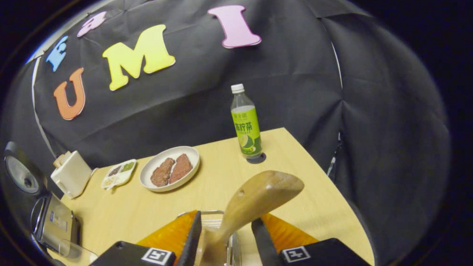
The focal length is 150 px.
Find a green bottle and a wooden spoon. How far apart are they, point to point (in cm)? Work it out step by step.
Green bottle: pixel (242, 105), depth ≈ 32.5 cm
Wooden spoon: pixel (272, 188), depth ≈ 7.8 cm
Offset in the image plane ≈ 14.5 cm
Depth offset = 32.5 - 7.8 = 24.7 cm
Straight-line distance = √(offset in the image plane² + depth offset²) = √(14.5² + 24.7²) = 28.6 cm
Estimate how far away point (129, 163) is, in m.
0.537
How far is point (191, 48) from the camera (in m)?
0.468
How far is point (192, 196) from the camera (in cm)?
33.9
